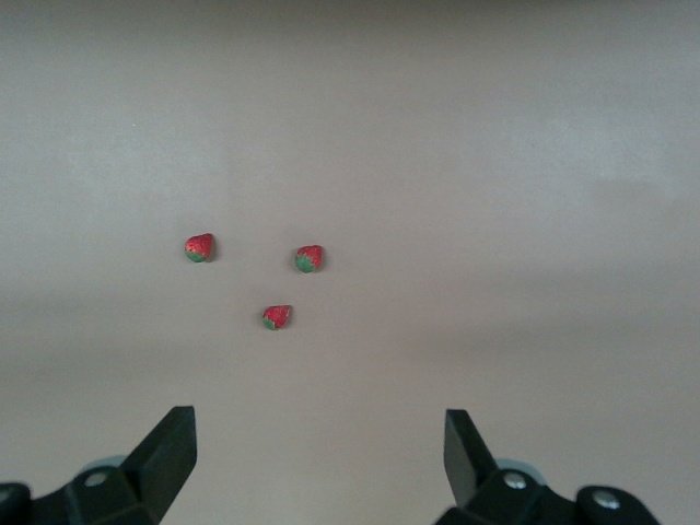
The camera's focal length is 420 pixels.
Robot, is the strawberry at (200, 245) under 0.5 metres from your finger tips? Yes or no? yes
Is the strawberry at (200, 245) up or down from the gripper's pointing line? up
